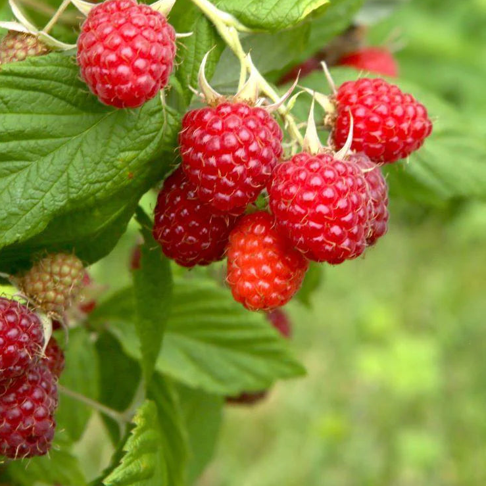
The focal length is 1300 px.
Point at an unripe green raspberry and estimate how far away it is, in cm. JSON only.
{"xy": [53, 282], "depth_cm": 26.4}
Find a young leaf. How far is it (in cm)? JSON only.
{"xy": [33, 156], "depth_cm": 25.3}
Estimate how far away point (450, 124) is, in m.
0.358
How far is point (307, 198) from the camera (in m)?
0.243
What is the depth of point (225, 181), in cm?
24.6
